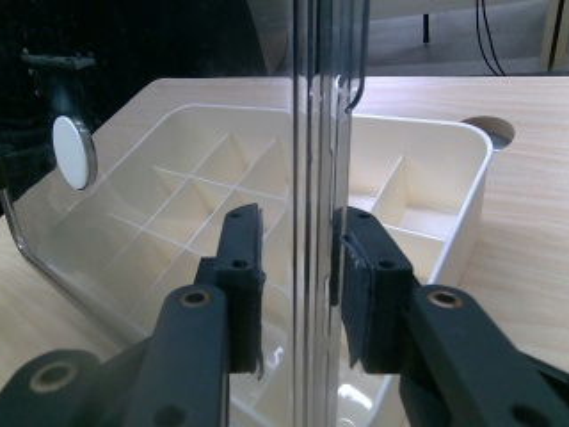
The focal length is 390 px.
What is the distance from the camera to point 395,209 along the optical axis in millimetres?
285

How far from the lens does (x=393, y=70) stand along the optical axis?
5.085 feet

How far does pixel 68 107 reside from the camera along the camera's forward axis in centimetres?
22.6

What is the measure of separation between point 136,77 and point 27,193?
173 millimetres

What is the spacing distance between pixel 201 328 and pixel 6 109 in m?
0.293

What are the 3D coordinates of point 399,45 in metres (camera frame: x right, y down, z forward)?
(0.484, -0.712, 1.660)

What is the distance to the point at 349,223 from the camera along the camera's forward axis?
9.7 cm

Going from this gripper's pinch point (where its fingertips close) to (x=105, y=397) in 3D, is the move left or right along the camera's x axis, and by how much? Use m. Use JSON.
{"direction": "left", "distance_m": 0.029}

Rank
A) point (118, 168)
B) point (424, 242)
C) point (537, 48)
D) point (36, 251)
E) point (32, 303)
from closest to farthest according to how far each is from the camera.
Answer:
1. point (118, 168)
2. point (424, 242)
3. point (36, 251)
4. point (32, 303)
5. point (537, 48)

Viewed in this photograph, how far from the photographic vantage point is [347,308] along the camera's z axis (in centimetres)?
8.8

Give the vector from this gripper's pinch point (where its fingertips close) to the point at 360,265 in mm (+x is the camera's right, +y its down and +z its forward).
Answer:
(13, 4, -32)

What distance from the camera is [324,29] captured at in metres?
0.071

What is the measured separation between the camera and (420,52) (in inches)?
61.89

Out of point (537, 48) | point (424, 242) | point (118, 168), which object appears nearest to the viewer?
point (118, 168)

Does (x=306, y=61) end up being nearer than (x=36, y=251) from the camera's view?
Yes

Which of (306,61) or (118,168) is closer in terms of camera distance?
(306,61)

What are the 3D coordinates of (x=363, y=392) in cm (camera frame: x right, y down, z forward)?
(4.3, 9.7, 21.3)

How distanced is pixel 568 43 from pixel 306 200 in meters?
1.577

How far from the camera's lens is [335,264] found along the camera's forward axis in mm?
89

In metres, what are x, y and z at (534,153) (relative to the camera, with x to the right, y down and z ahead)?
(0.189, -0.045, 0.302)

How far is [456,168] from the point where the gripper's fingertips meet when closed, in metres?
0.184

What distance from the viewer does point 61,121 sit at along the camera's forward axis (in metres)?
0.234

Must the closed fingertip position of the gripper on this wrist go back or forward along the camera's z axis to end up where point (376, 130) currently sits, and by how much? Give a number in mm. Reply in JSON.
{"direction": "forward", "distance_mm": 162}

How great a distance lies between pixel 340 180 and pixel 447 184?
211mm

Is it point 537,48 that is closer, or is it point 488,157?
point 488,157

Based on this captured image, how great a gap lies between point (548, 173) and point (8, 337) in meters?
0.484
